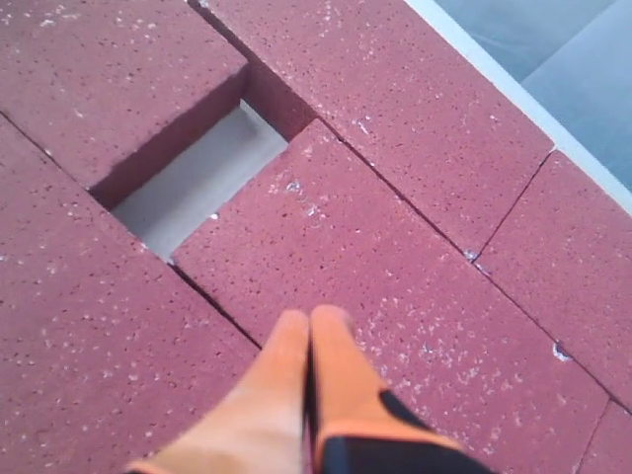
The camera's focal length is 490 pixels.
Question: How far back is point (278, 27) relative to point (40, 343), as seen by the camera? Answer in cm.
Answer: 9.2

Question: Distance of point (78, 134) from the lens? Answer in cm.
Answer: 24.3

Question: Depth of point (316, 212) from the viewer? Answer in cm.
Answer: 26.8

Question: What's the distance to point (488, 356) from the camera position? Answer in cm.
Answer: 27.2

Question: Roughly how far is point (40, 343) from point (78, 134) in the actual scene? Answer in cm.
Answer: 10.0

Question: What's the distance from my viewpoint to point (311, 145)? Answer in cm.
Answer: 28.1

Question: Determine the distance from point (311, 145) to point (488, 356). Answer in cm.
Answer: 15.4

